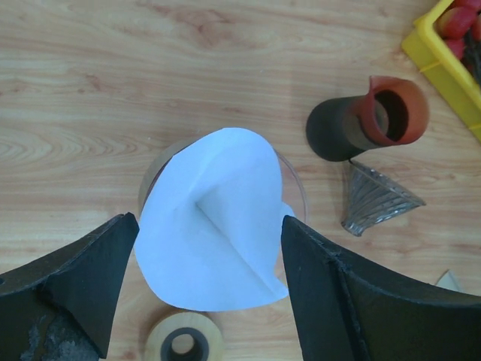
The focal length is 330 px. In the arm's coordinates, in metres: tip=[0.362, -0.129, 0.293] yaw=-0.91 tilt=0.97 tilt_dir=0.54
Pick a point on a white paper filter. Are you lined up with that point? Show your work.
White paper filter: pixel (214, 210)
Where the gripper would land if it went straight down: (193, 218)
Error right in the image ≈ 0.012 m
Error up in the image ≈ 0.004 m
Image right, in the arm's axes = (cos(yaw), sin(yaw)) = (cos(-0.91), sin(-0.91)) = (0.614, -0.790)
Image up, in the arm's axes = (-sin(yaw), cos(yaw)) = (0.790, 0.614)
Move = error right × image right + error up × image up = 0.012 × (0.614, -0.790) + 0.004 × (0.790, 0.614) = (0.011, -0.007) m
New position = tip + move = (0.362, -0.129) + (0.011, -0.007) = (0.373, -0.136) m
Length of the move = √(0.011² + (-0.007)²) = 0.013 m
Lined up (within 0.02 m)? 0.013 < 0.02, so yes
